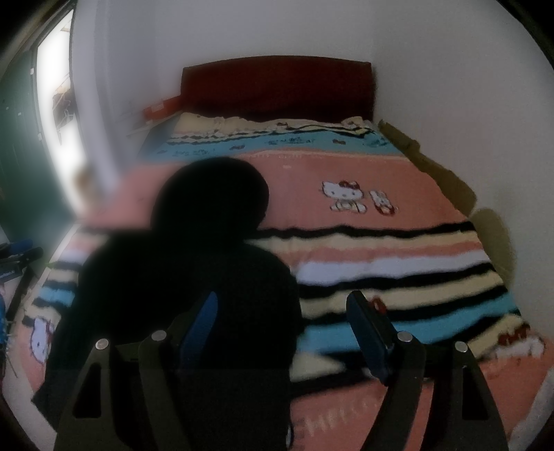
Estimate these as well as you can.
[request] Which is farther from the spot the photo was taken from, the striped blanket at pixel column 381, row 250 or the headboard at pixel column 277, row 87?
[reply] the headboard
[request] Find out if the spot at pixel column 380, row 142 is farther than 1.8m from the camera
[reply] no
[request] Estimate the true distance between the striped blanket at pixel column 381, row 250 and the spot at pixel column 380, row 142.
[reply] roughly 0.81m
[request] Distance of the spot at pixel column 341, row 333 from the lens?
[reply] roughly 0.30m
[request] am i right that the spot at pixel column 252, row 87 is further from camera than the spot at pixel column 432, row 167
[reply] yes
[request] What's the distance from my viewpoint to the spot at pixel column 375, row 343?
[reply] roughly 0.07m
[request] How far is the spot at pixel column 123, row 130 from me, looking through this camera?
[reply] roughly 1.05m
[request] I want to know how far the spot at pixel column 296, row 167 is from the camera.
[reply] roughly 0.83m
